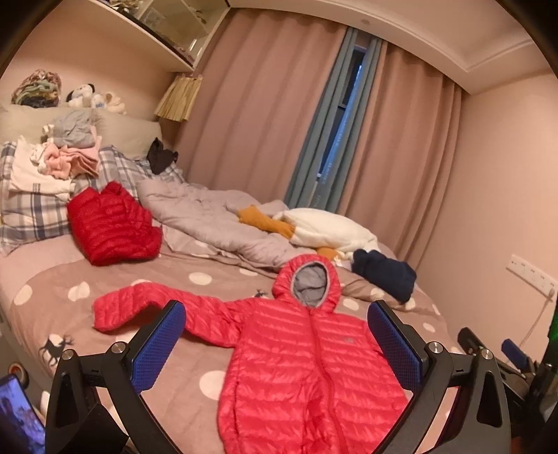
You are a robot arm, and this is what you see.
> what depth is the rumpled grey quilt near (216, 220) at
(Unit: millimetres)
976 millimetres
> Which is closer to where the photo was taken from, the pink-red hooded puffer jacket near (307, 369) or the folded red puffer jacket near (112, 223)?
the pink-red hooded puffer jacket
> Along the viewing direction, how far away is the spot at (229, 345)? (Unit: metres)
0.401 metres
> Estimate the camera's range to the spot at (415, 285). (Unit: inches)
37.4 inches
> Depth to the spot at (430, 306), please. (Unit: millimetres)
805 millimetres
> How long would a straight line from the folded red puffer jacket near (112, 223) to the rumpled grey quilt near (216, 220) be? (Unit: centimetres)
51.0 centimetres
